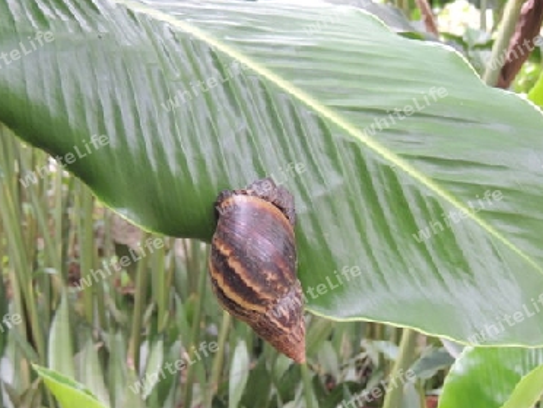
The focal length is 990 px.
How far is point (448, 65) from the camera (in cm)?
50.9
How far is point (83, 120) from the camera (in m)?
0.473
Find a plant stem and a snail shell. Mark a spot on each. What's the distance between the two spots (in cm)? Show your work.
Plant stem: pixel (191, 350), depth ≈ 89.6 cm
Snail shell: pixel (260, 263), depth ≈ 46.6 cm
Difference in the image plane ≈ 11.2 cm
Depth difference = 89.6 - 46.6 = 43.0 cm
Total distance = √(difference in the image plane² + depth difference²) = √(11.2² + 43.0²) = 44.4 cm
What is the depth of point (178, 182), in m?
0.475
